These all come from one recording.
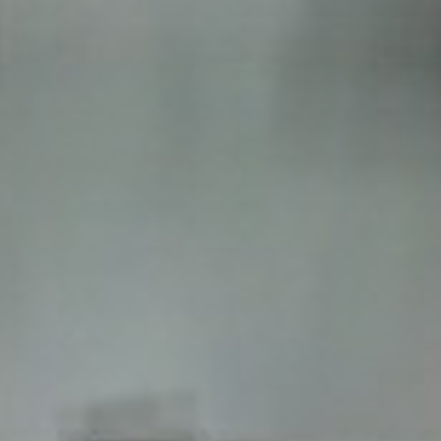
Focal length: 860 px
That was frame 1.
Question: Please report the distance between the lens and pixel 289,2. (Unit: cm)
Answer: 30 centimeters

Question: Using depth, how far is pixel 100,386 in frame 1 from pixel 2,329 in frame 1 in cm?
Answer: 4 centimeters

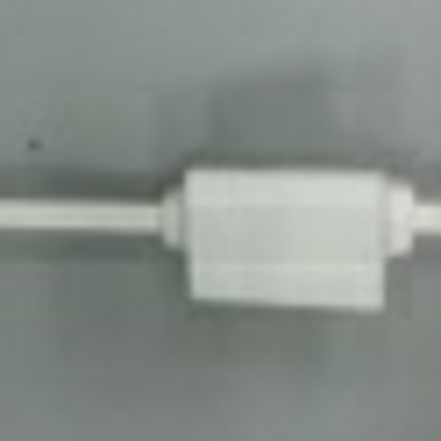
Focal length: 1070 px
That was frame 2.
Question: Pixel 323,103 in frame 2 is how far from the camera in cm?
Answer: 26 centimeters

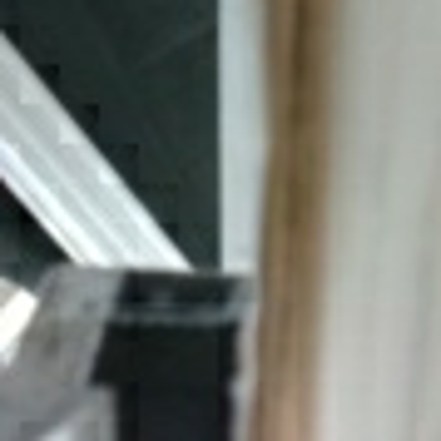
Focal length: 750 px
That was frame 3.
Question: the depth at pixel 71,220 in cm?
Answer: 46 centimeters

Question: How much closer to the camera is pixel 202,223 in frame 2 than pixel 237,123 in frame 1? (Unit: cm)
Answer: 7 centimeters

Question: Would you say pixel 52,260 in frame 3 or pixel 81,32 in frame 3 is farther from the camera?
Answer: pixel 52,260 in frame 3

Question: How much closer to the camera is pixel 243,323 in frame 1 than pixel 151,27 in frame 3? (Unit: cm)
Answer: 28 centimeters

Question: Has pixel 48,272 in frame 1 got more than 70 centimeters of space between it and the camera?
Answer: no

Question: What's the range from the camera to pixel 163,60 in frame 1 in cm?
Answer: 31 centimeters

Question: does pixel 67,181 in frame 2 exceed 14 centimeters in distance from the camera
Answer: yes

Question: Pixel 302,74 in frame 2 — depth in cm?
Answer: 26 centimeters

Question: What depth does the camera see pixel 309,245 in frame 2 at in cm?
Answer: 24 centimeters

